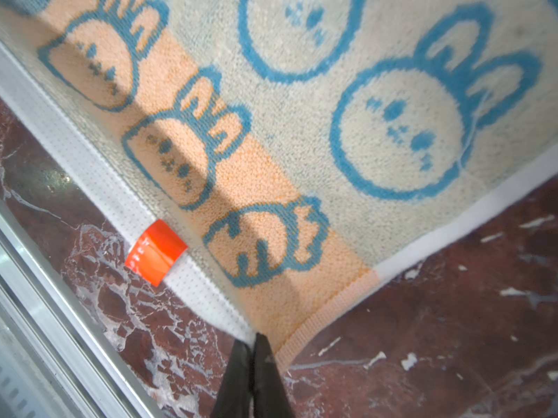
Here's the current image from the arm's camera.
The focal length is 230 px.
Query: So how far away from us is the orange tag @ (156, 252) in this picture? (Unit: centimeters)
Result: Estimated at 8.5 centimeters.
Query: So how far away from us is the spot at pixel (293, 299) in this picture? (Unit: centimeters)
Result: Estimated at 11.0 centimeters.
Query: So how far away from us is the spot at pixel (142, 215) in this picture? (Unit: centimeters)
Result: Estimated at 8.8 centimeters.
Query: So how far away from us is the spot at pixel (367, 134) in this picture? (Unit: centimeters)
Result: Estimated at 9.8 centimeters.
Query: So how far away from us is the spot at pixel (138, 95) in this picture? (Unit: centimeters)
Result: Estimated at 10.7 centimeters.
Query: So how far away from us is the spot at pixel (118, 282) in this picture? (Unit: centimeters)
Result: Estimated at 13.7 centimeters.
